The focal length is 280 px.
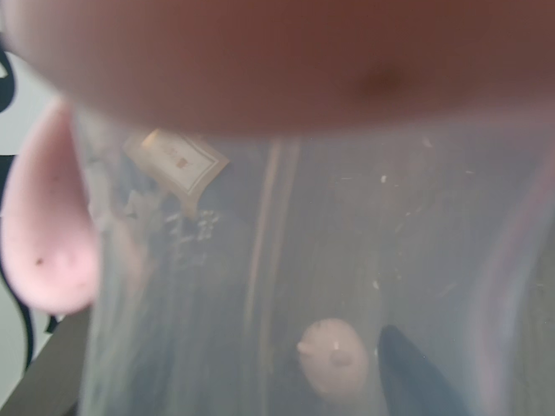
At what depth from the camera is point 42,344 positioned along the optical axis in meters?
0.492

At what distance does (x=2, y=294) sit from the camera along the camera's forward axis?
1.470ft

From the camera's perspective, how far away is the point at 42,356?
470 millimetres

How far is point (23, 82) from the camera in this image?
1.475 ft

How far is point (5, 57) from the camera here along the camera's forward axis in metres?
0.427

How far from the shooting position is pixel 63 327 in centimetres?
49.0
